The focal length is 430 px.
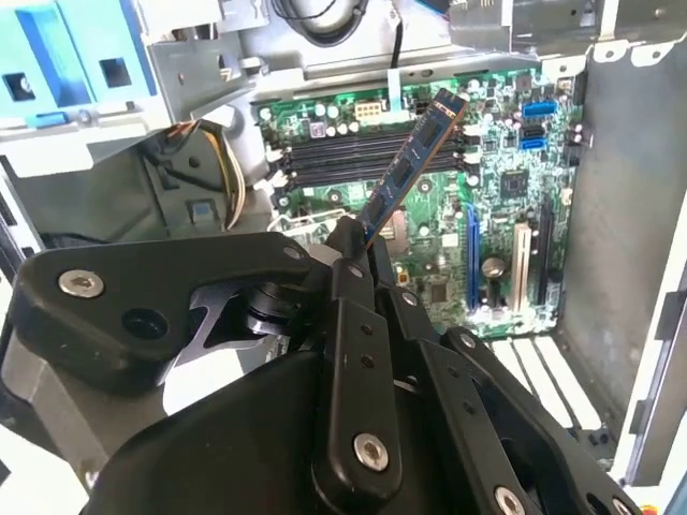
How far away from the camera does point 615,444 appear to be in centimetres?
30.4

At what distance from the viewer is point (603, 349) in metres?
0.330

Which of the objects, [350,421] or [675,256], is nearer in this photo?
[350,421]

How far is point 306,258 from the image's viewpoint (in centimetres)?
11.8

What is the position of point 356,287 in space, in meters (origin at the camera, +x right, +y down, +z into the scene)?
(0.004, 0.008, 0.116)

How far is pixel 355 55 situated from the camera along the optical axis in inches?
12.51

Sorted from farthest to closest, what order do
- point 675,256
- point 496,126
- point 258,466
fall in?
point 496,126 > point 675,256 > point 258,466

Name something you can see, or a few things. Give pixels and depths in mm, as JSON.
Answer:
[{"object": "ram", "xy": [413, 172], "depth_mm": 138}]

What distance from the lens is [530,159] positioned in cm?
33.4

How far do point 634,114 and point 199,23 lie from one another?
0.837 feet

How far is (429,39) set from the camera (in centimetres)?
31.2

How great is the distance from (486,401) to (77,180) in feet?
0.875

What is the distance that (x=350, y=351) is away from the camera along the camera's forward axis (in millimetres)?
82

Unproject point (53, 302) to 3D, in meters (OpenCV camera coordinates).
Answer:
(-0.044, 0.007, 0.064)

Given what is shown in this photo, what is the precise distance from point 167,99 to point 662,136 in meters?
0.264

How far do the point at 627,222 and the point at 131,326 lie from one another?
31.0 cm

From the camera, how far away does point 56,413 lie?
65 mm

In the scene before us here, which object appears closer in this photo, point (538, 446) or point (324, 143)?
point (538, 446)
